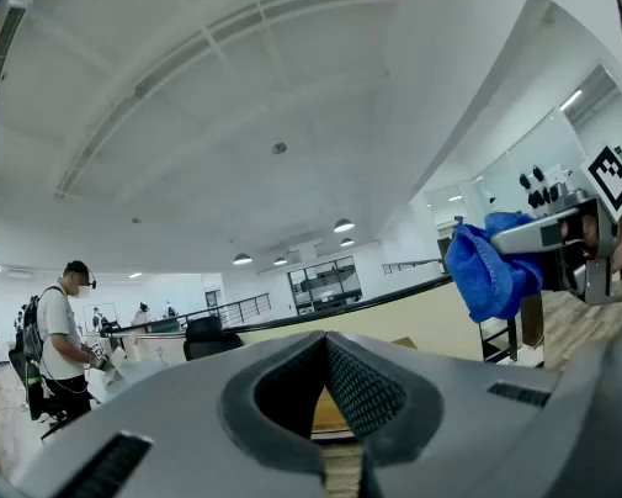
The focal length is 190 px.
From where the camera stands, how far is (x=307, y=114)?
2419 mm

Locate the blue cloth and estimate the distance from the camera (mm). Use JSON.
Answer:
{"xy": [489, 268], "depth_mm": 117}

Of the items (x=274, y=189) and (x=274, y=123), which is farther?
(x=274, y=189)

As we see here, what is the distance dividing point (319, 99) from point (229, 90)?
1.237 metres

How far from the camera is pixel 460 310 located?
38.20 inches

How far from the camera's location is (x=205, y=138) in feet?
7.843

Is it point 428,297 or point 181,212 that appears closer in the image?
point 428,297

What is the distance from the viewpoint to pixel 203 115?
201.3 centimetres

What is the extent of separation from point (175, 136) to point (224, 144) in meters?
0.774

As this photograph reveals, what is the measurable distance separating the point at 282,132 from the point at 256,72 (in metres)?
1.061

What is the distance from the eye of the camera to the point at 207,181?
331.4cm

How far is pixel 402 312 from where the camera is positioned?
1061 millimetres

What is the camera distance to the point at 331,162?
11.650 ft

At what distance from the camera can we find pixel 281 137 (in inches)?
108.91

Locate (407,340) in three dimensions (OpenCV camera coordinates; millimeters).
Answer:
(585, 577, 1003)

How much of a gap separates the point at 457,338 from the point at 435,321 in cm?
21.7

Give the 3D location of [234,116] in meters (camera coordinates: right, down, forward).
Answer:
(-1.113, -1.861, 2.192)
